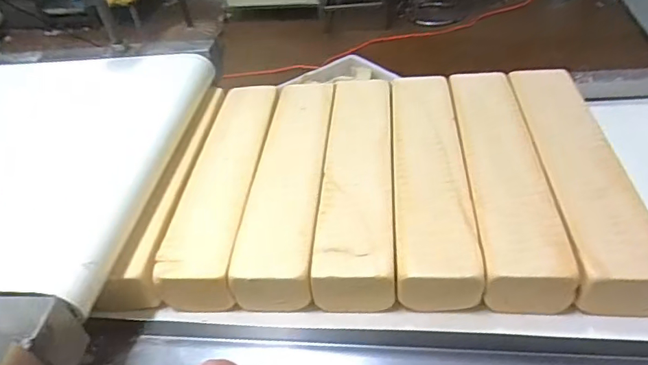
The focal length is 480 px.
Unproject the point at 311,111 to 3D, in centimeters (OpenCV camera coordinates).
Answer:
(-1.7, -9.6, 64.6)

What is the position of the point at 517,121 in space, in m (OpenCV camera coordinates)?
(0.231, -0.072, 0.569)

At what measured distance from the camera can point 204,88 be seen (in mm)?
705

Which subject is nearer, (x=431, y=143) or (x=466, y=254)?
(x=466, y=254)

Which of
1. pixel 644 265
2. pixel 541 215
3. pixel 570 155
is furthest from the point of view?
pixel 570 155

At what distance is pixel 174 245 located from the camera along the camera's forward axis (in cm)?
47.7

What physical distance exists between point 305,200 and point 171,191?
157 mm

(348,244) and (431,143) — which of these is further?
(431,143)

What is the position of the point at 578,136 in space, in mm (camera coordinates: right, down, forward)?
(284, -51, 533)

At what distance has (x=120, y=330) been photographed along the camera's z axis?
0.463 meters

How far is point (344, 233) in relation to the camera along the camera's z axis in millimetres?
459

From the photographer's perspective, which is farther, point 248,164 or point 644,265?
point 248,164

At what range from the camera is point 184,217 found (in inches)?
19.96

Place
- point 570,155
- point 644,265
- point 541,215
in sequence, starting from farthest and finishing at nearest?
point 570,155 > point 541,215 > point 644,265

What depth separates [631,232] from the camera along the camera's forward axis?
42.2cm

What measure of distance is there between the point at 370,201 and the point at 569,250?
0.613 feet

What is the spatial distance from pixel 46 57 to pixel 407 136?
0.585 m

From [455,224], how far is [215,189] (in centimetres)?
26.3

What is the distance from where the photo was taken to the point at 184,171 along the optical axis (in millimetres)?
567

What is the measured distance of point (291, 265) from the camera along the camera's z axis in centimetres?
44.3

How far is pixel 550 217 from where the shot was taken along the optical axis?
1.493 feet

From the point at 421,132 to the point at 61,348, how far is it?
429 millimetres
